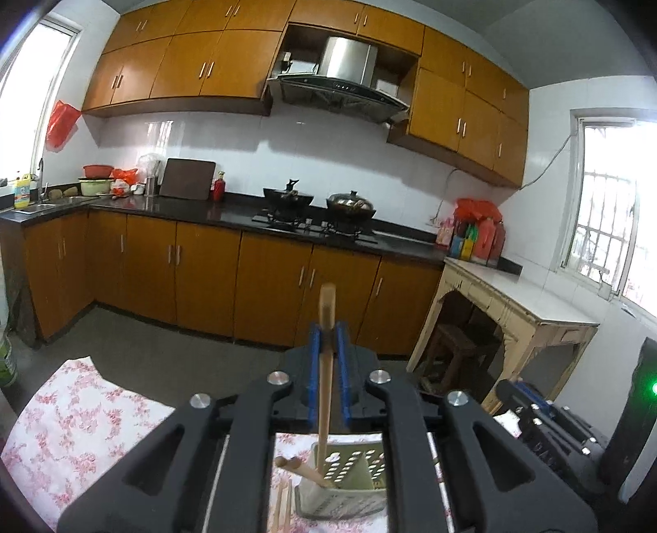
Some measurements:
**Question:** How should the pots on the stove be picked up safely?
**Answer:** Check whether they are hot first, then hold them level by their side handles.

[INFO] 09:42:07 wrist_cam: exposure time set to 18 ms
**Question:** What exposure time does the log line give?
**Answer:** 18 ms

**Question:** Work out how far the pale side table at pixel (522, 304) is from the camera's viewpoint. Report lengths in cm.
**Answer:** 75 cm.

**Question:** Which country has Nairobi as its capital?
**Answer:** Kenya

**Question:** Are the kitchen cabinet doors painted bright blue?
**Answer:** No, they are brown.

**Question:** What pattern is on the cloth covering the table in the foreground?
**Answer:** It has a pinkish-red floral pattern on a white background.

